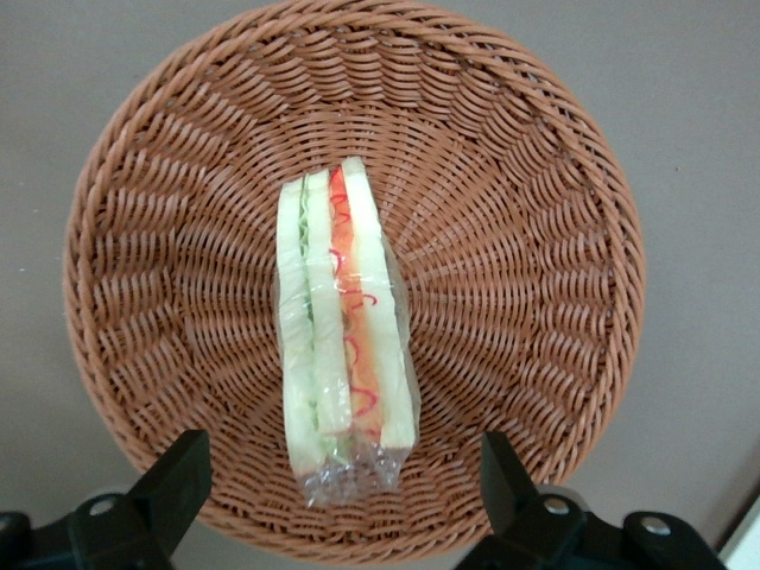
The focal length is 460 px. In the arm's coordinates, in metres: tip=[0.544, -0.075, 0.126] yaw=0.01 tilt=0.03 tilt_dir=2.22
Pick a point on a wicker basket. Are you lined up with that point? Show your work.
Wicker basket: pixel (511, 222)
Spot straight below the gripper: (349, 438)
Offset right in the image ≈ 0.086 m
Offset up in the image ≈ 0.075 m
Image right, in the arm's axes = (cos(yaw), sin(yaw)) = (cos(0.01), sin(0.01)) = (1.000, 0.010)
Image up, in the arm's axes = (-sin(yaw), cos(yaw)) = (-0.010, 1.000)
Move = offset right × image right + offset up × image up = 0.086 × (1.000, 0.010) + 0.075 × (-0.010, 1.000) = (0.085, 0.076) m
Target = tip + move = (0.544, -0.075) + (0.085, 0.076) = (0.629, 0.001) m
Length of the move = √(0.085² + 0.076²) = 0.114 m
Lined up (within 0.02 m)? 0.114 ≥ 0.02, so no
